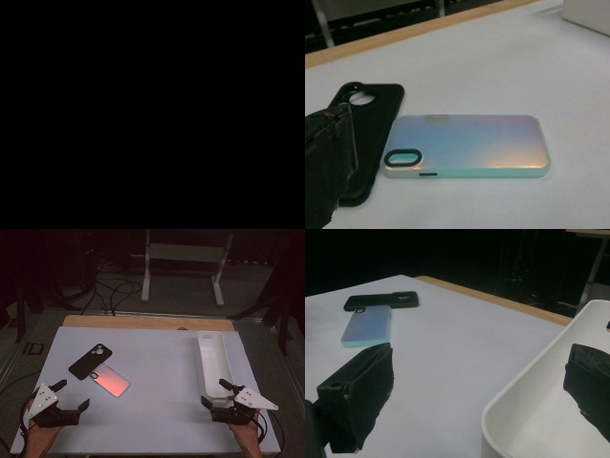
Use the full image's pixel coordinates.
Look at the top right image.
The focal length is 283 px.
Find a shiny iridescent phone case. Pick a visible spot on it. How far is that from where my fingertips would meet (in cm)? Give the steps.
Where the fingertips would meet: pixel (489, 125), depth: about 11.4 cm
Shiny iridescent phone case: pixel (470, 144), depth: about 25.7 cm
Ahead = object depth - fingertip depth = 25.7 - 11.4 = 14.3 cm
Right of the fingertips: about -0.6 cm
Down from the fingertips: about 2.7 cm
Total distance = sqrt(ahead^2 + right^2 + down^2) = sqrt(14.3^2 + (-0.6)^2 + 2.7^2) = 14.6 cm
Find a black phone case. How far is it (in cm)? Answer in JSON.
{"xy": [373, 121], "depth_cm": 28.6}
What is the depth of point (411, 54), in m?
0.42
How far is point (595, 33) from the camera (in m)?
0.47
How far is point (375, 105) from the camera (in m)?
0.31
